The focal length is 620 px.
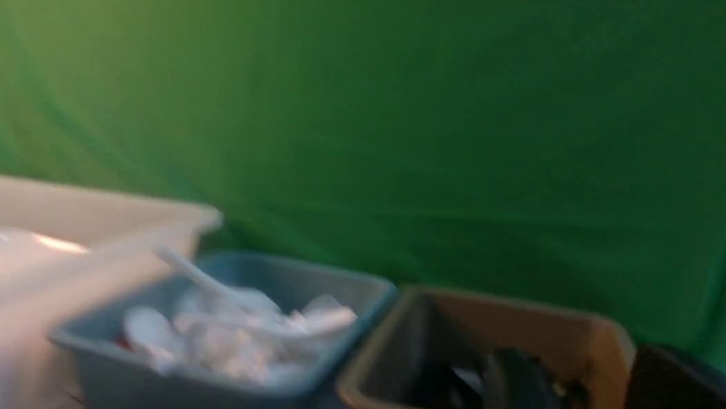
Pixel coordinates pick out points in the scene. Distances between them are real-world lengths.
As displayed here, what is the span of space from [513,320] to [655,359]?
58.0 cm

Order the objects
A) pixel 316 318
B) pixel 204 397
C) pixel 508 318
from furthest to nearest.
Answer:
pixel 508 318
pixel 316 318
pixel 204 397

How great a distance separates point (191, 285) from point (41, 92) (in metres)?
0.367

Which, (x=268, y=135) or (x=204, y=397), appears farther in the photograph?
(x=268, y=135)

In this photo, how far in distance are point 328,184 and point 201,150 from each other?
164mm

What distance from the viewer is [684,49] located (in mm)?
599

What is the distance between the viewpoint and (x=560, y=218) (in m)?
0.652

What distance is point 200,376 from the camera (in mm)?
438

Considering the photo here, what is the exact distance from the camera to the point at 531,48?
636 mm

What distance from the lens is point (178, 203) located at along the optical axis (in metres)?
0.764

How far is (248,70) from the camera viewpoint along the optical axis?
0.726 meters

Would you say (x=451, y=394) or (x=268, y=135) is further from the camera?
(x=268, y=135)

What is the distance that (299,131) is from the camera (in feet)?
2.349

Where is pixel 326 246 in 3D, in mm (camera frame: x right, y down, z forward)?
(-42, 49, 725)

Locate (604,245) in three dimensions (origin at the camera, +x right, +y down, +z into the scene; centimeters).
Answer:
(24.7, 4.2, 64.5)

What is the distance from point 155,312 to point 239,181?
211 millimetres

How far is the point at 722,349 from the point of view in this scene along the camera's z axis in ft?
2.147
